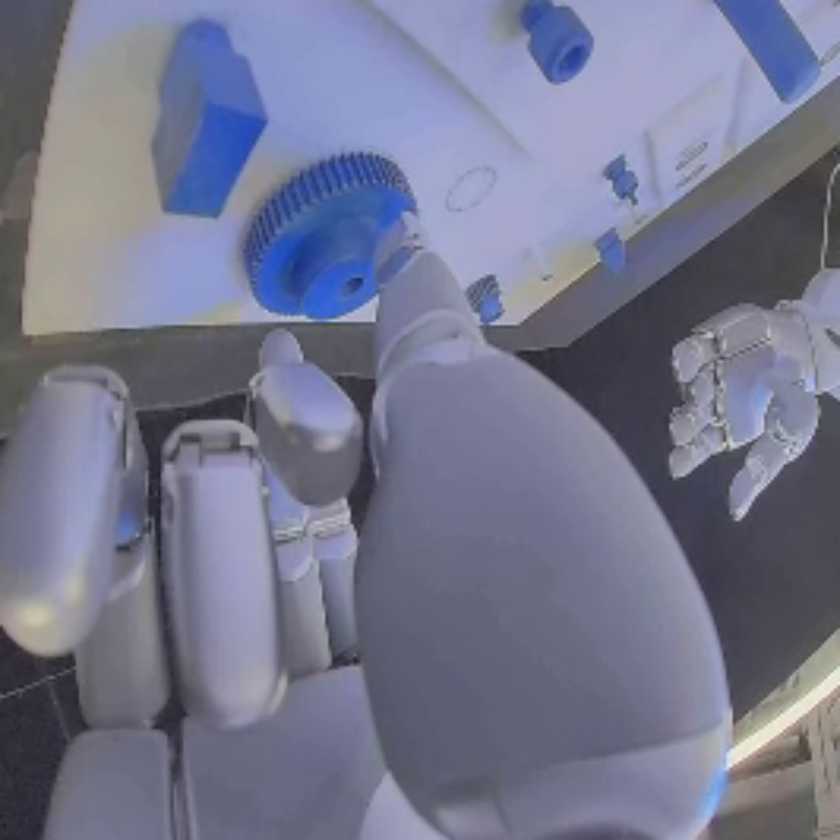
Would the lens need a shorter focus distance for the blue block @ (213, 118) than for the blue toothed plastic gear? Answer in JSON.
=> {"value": "yes"}
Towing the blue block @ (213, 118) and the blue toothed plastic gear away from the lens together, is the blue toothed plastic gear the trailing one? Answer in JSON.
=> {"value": "no"}
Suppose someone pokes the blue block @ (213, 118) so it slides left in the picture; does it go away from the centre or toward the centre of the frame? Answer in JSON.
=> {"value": "away from the centre"}
